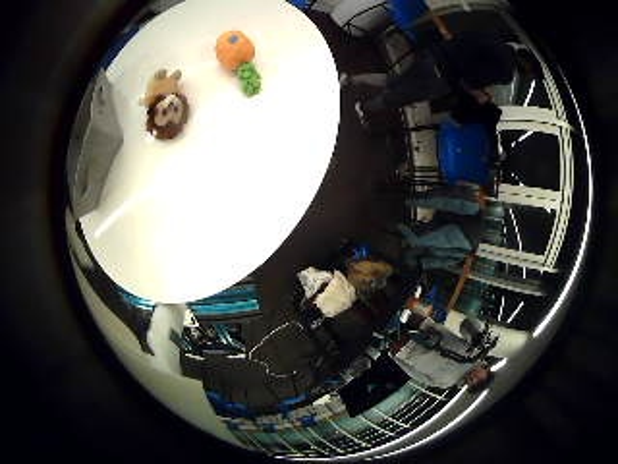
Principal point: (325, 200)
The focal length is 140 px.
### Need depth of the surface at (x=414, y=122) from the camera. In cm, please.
203.8

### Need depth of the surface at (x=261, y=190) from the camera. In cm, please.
30.0

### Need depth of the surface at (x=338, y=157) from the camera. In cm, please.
131.8

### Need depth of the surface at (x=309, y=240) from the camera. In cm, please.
123.4

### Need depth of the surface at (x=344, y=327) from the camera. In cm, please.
111.0

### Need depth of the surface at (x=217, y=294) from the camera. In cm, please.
29.3

